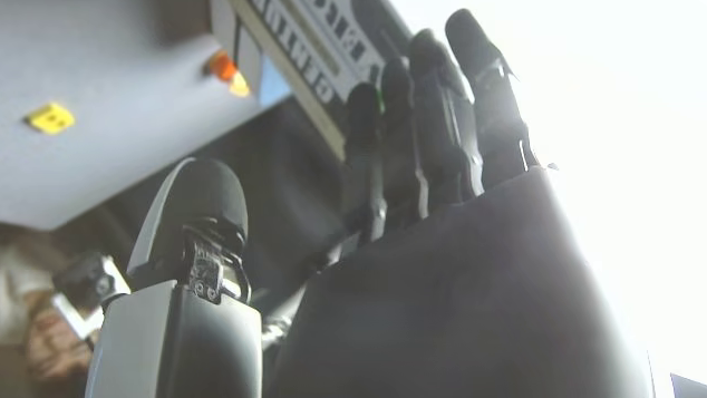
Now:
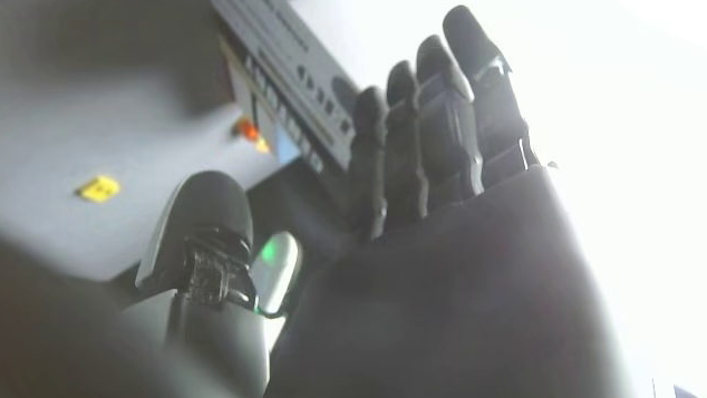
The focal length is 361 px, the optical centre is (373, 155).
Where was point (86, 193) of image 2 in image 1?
[36, 122]
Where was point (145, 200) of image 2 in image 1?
[102, 139]
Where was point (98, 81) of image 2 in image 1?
out of view
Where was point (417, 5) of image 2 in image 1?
out of view
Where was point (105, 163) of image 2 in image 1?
[60, 87]
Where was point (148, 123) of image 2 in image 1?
[114, 44]
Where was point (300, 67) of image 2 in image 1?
out of view
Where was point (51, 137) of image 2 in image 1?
out of view
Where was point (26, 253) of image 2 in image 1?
out of view
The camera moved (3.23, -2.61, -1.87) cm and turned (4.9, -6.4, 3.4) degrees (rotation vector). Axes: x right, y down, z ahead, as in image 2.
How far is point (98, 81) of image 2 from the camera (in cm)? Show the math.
Same point in image 1: out of view, so can't triangulate
Depth by eye ≈ 29.4 cm
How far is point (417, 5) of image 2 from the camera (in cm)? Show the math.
Same point in image 1: out of view, so can't triangulate
Depth by eye ≈ 24.4 cm
